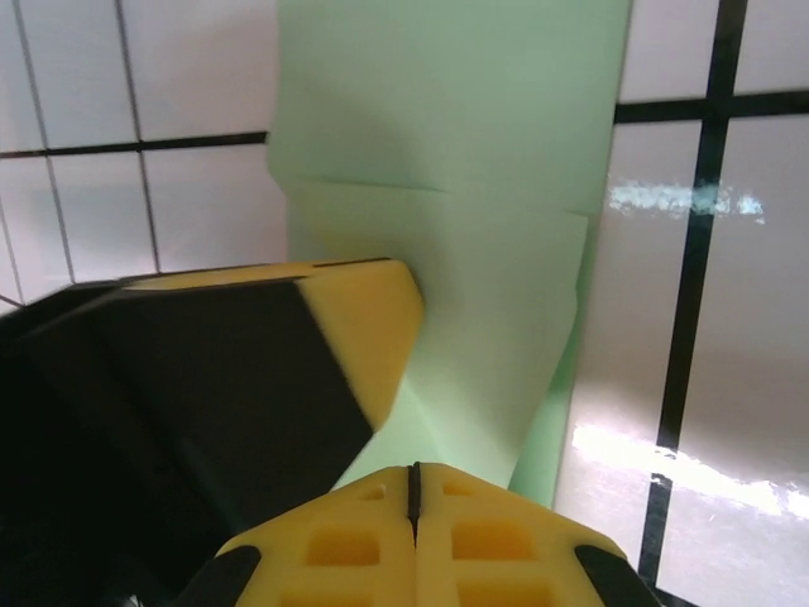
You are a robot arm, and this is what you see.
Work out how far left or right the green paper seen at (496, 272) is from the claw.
right: 19 mm
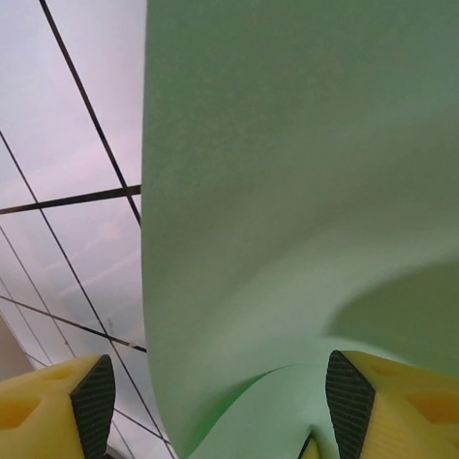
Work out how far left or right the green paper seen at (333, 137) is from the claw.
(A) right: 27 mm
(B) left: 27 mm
A
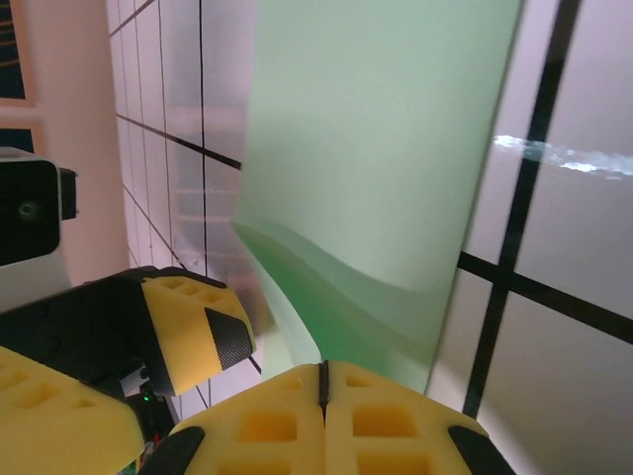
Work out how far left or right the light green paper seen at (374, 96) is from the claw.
right: 13 mm
